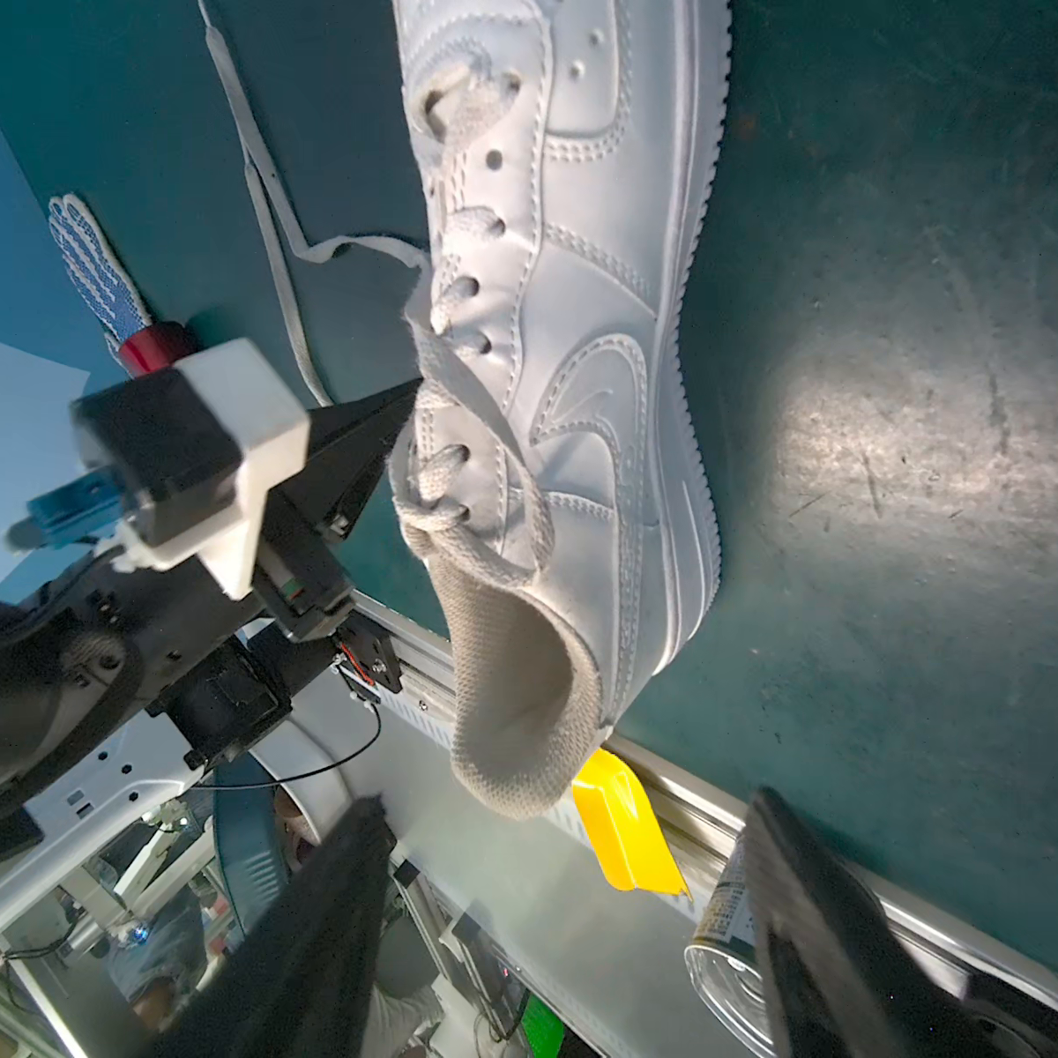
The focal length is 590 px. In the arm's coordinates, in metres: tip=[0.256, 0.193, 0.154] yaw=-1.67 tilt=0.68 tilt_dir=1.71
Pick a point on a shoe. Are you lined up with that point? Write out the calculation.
Shoe: pixel (562, 100)
Spot straight below the gripper: (829, 429)
Gap right in the image ≈ -0.058 m
Gap up in the image ≈ 0.085 m
Image right, in the arm's axes = (cos(yaw), sin(yaw)) = (cos(-1.67), sin(-1.67)) = (-0.099, -0.995)
Image up, in the arm's axes = (-sin(yaw), cos(yaw)) = (0.995, -0.099)
Move = gap right * image right + gap up * image up = -0.058 * (-0.099, -0.995) + 0.085 * (0.995, -0.099) = (0.090, 0.049) m
Goal = tip + move = (0.256, 0.193) + (0.090, 0.049) = (0.346, 0.242) m
Distance to move = sqrt(0.090^2 + 0.049^2) = 0.102 m
Lined up (within 0.02 m)? 0.102 >= 0.02, so no
